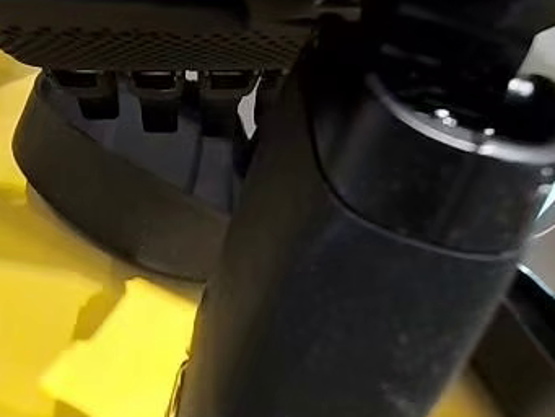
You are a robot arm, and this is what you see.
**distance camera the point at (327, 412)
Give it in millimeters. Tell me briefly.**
The depth of the point at (327, 412) is 79mm.

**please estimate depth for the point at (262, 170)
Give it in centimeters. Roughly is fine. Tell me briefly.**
The distance from the camera to the point at (262, 170) is 7cm.

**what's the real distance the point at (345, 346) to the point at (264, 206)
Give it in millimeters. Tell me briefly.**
The straight-line distance between the point at (345, 346) and the point at (264, 206) is 22mm.

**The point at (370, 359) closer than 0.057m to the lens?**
nope

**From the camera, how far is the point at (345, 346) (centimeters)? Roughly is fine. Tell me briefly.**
The camera is separated from the point at (345, 346) by 7cm.

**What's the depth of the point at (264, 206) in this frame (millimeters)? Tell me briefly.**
Measured from the camera, the point at (264, 206) is 69mm away.

